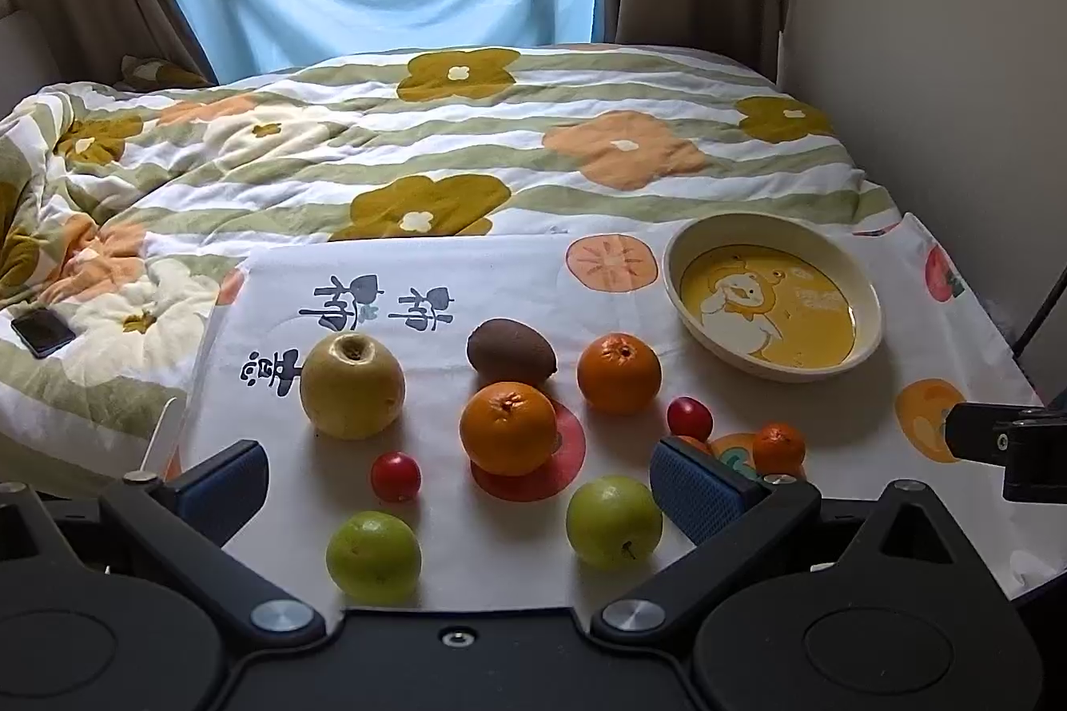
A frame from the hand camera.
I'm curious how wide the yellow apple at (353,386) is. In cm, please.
About 7 cm
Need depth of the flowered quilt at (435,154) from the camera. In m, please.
About 1.05 m
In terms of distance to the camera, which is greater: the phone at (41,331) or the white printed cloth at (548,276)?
The phone
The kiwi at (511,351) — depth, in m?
About 0.42 m
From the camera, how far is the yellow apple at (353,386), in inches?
About 15 in
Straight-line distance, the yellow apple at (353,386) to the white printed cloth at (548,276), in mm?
About 217 mm
